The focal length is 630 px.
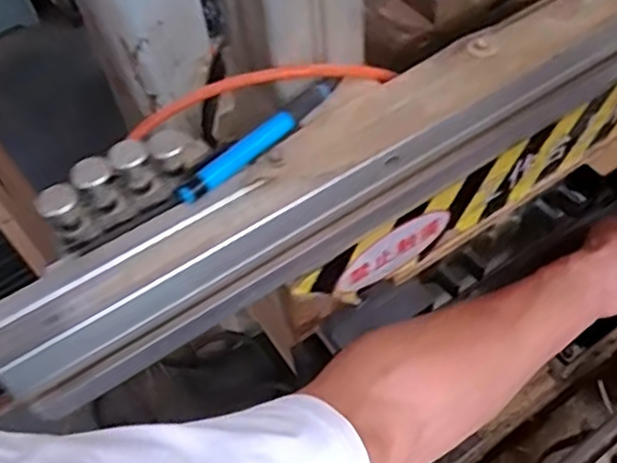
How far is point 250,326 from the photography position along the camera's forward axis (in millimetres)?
1697

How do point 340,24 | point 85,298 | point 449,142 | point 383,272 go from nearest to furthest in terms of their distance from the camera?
point 85,298, point 340,24, point 449,142, point 383,272

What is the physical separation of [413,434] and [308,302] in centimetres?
11.7

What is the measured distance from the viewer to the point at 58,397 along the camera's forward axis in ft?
1.165

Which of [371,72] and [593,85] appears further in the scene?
[593,85]

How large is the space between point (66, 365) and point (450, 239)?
0.311 m

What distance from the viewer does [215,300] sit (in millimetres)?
386

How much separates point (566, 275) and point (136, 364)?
12.85 inches

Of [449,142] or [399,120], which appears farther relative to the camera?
[449,142]

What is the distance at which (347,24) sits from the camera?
14.42 inches

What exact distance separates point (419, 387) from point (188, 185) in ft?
0.596

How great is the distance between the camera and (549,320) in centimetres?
46.4

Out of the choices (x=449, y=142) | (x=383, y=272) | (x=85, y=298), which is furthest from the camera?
(x=383, y=272)

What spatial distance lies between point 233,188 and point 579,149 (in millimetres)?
347

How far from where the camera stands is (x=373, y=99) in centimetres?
38.1

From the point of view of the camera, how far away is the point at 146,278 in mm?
335

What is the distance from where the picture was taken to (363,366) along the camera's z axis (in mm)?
376

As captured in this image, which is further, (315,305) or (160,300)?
(315,305)

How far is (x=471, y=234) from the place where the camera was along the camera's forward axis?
1.739 ft

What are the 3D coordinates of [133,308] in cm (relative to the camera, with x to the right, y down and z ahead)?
(-9.4, 4.1, 33.7)

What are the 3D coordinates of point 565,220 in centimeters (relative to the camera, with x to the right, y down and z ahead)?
(27.4, -1.2, 67.2)

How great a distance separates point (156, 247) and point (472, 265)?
37.8 centimetres

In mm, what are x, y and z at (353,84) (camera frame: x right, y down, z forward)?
(28, -91, 389)
